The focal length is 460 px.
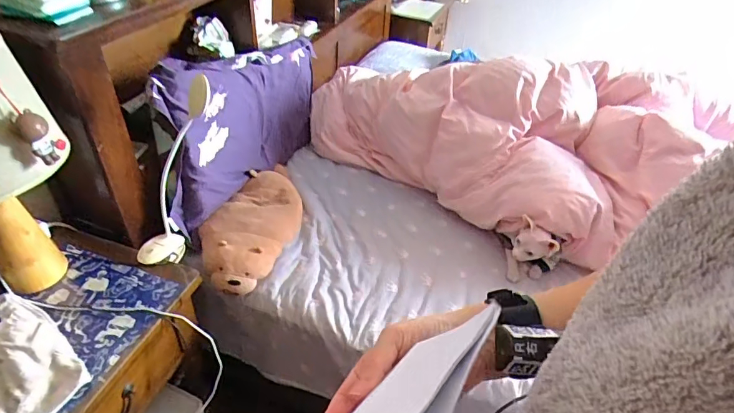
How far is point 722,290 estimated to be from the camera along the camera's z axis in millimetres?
195

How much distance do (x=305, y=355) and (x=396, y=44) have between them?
1579 mm

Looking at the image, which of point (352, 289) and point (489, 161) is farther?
point (489, 161)

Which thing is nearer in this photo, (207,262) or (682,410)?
(682,410)

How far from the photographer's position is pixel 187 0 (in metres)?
1.129

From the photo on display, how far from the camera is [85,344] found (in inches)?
33.59

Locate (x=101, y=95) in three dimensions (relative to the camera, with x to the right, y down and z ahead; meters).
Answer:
(-0.505, -0.212, 0.880)

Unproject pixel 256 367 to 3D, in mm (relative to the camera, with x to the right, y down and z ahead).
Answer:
(-295, 429, 1230)

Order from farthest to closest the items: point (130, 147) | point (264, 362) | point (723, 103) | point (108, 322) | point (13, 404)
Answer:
point (723, 103) → point (264, 362) → point (130, 147) → point (108, 322) → point (13, 404)

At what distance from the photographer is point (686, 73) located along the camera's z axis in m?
1.320

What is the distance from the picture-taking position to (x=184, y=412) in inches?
42.86

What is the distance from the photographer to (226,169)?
119.5 centimetres

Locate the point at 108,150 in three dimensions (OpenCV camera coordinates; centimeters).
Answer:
(-52.6, -11.5, 94.1)

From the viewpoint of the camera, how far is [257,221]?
1157mm

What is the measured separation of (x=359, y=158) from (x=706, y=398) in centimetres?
133.4

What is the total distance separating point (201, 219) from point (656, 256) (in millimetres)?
1088

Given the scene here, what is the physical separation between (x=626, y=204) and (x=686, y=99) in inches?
17.06

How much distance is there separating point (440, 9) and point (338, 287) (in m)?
1.924

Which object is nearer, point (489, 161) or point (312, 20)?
point (489, 161)

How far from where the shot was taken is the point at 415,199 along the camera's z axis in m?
1.387

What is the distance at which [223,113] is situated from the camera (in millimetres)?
1134

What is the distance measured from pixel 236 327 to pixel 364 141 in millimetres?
677

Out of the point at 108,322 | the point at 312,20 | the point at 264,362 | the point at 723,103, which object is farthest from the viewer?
the point at 312,20
